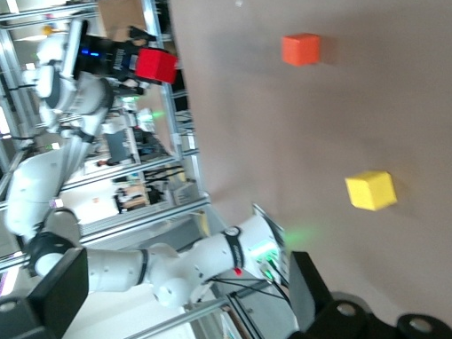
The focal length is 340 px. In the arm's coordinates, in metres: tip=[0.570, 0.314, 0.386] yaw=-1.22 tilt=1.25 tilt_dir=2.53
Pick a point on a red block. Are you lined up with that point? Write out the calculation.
Red block: at (155, 64)
Going straight down, the gripper lands: right of the picture
Gap right in the picture ≈ -0.374 m
Gap up in the picture ≈ -0.096 m
Picture right, in the arm's axes = (cos(yaw), sin(yaw)) = (cos(-1.22), sin(-1.22)) = (0.344, -0.939)
Picture up, in the arm's axes = (-sin(yaw), cos(yaw)) = (0.939, 0.344)
Move = gap right · picture right + gap up · picture up = -0.374 · (0.344, -0.939) + (-0.096) · (0.939, 0.344) = (-0.219, 0.318) m
Goal = tip + move = (0.570, 0.314) + (-0.219, 0.318) = (0.351, 0.632) m
Length of the move = √((-0.219)² + 0.318²) = 0.386 m
Lined up (within 0.02 m)? 0.386 ≥ 0.02, so no
